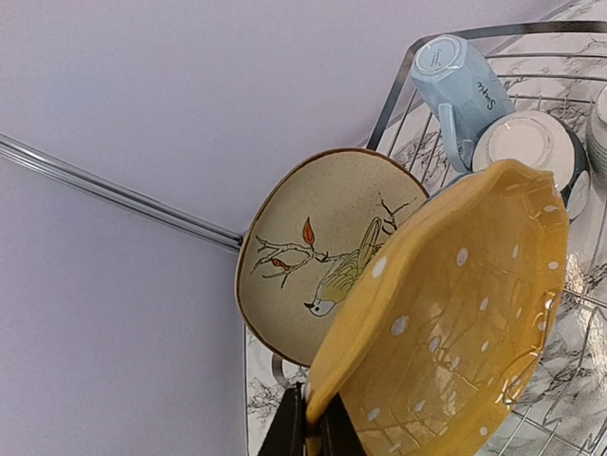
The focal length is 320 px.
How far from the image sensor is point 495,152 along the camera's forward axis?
0.734 feet

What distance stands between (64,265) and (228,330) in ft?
1.139

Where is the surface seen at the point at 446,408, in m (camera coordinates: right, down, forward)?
(0.072, 0.091, 0.141)

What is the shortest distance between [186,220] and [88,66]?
383 mm

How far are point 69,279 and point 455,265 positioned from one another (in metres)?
0.564

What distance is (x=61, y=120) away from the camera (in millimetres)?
402

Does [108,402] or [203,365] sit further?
[203,365]

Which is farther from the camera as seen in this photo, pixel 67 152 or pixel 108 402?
pixel 67 152

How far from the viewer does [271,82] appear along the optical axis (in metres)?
0.414

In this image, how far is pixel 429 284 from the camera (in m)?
0.114

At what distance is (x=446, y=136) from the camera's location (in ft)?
0.871

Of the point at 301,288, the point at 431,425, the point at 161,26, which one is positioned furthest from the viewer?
the point at 161,26

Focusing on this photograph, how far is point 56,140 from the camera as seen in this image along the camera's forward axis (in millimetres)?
434

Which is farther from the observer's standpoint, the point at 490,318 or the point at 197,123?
the point at 197,123

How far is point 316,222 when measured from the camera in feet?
0.841

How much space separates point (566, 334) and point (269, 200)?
0.896 ft

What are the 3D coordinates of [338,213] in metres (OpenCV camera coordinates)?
(0.023, -0.017, 0.263)

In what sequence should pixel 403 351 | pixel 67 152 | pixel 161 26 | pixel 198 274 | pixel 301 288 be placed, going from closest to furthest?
pixel 403 351 → pixel 301 288 → pixel 161 26 → pixel 67 152 → pixel 198 274

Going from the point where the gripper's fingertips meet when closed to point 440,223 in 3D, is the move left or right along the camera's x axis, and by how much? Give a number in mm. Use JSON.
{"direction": "right", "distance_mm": 37}

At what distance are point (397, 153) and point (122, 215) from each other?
523 millimetres

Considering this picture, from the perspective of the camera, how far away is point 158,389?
18.14 inches

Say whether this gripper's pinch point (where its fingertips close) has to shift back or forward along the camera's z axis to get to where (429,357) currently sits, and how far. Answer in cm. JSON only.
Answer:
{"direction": "forward", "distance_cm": 3.3}

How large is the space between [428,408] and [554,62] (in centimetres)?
40.5

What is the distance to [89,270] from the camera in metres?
0.469

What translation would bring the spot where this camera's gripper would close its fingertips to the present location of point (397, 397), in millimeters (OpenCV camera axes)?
(36, 15, 25)

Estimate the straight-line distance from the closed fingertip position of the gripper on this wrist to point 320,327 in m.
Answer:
0.180

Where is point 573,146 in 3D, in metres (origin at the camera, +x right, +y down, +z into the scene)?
(0.201, -0.067, 0.181)
